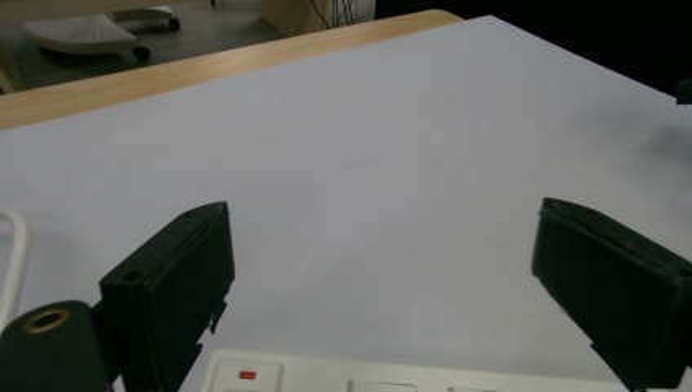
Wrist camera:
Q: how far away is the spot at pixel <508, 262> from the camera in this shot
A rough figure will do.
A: 236 millimeters.
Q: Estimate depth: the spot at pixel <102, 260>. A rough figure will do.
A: 208 millimeters.
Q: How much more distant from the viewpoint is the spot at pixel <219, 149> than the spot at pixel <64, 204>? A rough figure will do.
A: 53 millimeters.
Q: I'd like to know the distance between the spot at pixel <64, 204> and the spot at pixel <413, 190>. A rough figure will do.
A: 243 millimeters.
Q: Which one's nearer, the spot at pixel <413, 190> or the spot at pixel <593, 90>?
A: The spot at pixel <413, 190>.
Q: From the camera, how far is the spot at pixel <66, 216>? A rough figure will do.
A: 227 millimeters.
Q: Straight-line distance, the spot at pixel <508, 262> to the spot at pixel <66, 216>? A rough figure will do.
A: 292 millimeters.
